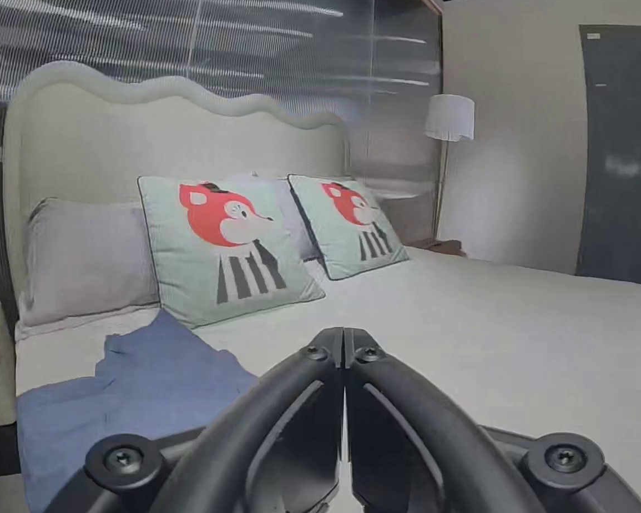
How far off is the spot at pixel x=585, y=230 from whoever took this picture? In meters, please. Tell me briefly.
About 1.97m.
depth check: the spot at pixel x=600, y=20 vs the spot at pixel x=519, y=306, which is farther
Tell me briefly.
the spot at pixel x=600, y=20
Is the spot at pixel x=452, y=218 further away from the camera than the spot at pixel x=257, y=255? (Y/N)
Y
